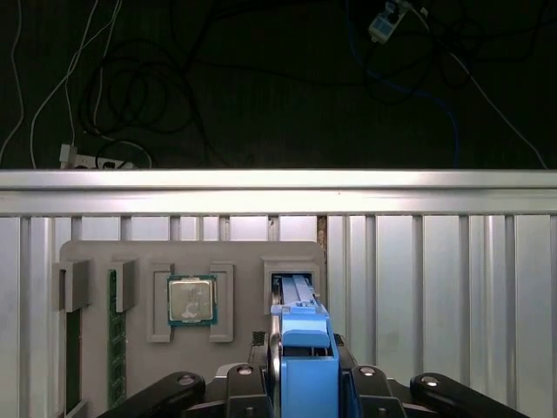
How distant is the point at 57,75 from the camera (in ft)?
3.636

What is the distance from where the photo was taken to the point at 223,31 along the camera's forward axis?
43.64 inches

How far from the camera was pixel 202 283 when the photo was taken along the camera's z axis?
0.848 ft

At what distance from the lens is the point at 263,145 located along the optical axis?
1113 millimetres

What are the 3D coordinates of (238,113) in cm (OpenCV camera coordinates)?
(-12.8, -32.2, 111.1)

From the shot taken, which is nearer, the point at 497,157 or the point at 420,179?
the point at 420,179

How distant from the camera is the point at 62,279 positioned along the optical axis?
247mm

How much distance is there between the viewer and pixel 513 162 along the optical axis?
1.144 m

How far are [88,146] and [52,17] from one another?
0.442 m

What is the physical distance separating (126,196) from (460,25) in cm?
128.1

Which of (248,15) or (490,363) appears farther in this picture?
(248,15)

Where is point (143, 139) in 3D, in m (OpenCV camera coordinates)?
(-0.436, -0.237, 1.105)

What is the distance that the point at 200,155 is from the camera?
1107mm

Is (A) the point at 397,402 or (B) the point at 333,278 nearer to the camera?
(A) the point at 397,402

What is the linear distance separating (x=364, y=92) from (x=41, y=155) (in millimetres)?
1069

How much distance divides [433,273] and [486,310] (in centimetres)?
5.5

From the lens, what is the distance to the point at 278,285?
22.7cm

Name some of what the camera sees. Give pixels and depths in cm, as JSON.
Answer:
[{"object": "grey plastic holder", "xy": [234, 257], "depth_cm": 27.2}]
